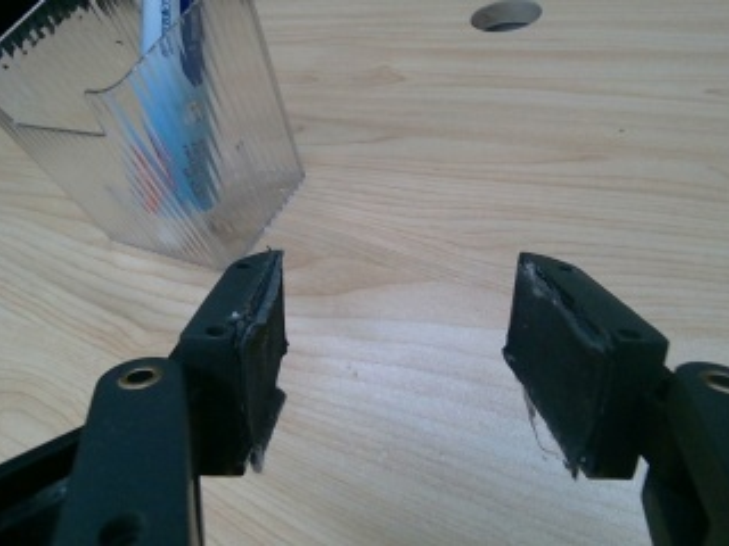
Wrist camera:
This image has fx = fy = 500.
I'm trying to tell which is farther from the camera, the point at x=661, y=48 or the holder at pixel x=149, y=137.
That's the point at x=661, y=48.
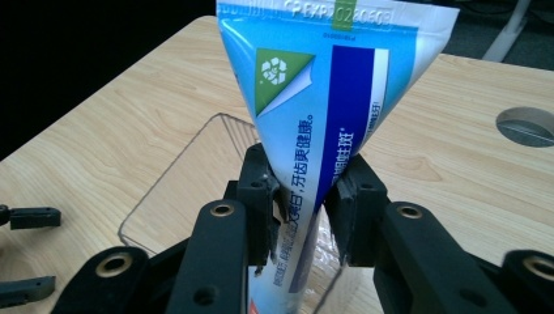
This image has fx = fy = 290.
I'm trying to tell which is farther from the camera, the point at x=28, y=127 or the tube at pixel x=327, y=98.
That's the point at x=28, y=127.
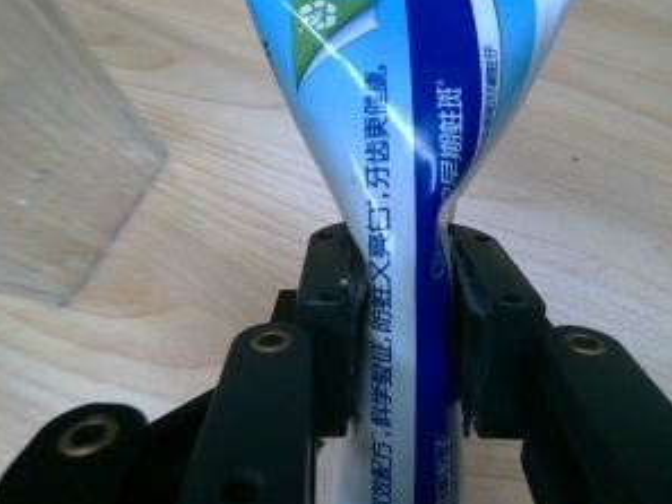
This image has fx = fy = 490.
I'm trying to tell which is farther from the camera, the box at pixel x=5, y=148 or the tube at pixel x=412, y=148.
That's the box.
